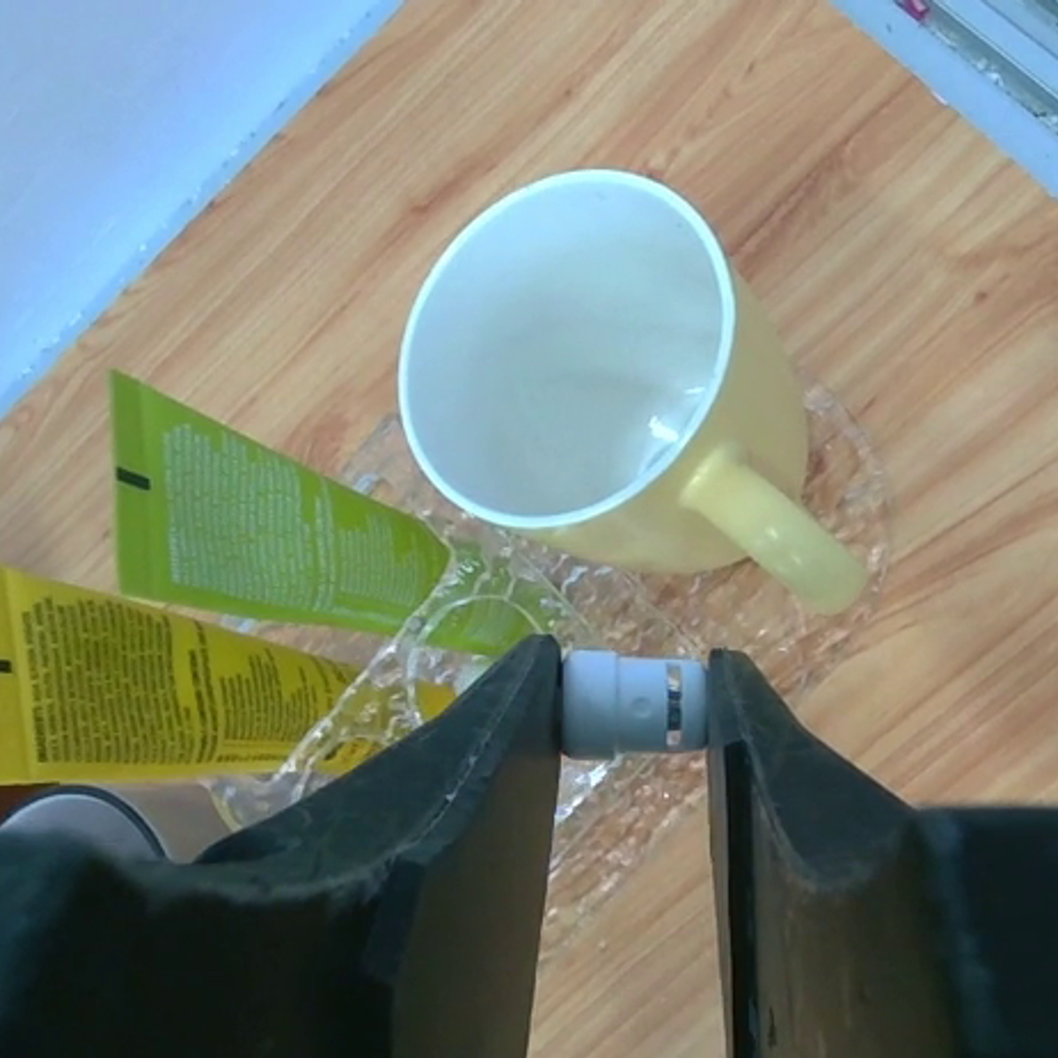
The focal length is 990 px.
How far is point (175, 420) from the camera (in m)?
0.190
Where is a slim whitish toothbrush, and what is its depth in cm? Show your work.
Position in the image: (628, 704)
Edges: (634, 658), (634, 752)
Size in pixels = 752 - 658 = 94 px
Physical size ≈ 1.3 cm
Depth = focal length * physical size / size in pixels = 990 * 1.3 / 94 = 13.7 cm
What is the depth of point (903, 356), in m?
0.291
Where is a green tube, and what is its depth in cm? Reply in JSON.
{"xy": [262, 527], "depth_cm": 20.0}
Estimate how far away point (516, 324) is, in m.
0.243
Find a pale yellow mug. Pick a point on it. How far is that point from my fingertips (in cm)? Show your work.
Where the fingertips would meet: pixel (633, 663), depth ≈ 14.9 cm
Pale yellow mug: pixel (594, 379), depth ≈ 27.7 cm
Ahead = object depth - fingertip depth = 27.7 - 14.9 = 12.8 cm
Right of the fingertips ≈ -1.6 cm
Down from the fingertips ≈ -6.4 cm
Distance = sqrt(ahead^2 + right^2 + down^2) = sqrt(12.8^2 + (-1.6)^2 + (-6.4)^2) = 14.4 cm
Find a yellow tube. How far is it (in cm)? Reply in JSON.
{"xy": [147, 676], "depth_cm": 20.6}
